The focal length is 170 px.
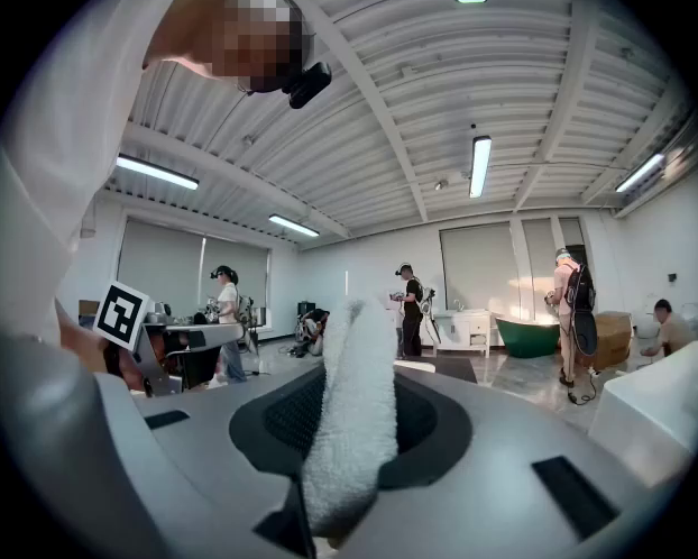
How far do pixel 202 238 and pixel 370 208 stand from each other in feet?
12.460

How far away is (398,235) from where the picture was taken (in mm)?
3825

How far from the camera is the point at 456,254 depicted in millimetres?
3212

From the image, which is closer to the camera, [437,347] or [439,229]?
[437,347]

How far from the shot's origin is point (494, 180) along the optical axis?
6.607ft

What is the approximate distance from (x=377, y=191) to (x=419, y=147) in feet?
3.482

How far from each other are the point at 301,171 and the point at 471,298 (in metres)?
3.849

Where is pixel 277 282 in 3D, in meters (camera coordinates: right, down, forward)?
(-2.008, 0.081, 4.582)

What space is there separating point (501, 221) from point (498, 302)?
1688mm

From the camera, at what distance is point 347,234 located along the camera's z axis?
13.692 feet

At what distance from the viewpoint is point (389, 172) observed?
2.191m

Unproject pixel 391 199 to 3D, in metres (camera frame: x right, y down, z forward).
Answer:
(0.769, -1.476, 2.888)

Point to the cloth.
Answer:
(354, 417)

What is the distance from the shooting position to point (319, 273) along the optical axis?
489.6 cm

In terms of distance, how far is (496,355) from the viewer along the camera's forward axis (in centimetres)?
233.0

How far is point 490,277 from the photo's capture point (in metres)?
2.840

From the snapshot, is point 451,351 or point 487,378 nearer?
point 487,378

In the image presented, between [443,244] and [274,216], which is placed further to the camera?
[443,244]
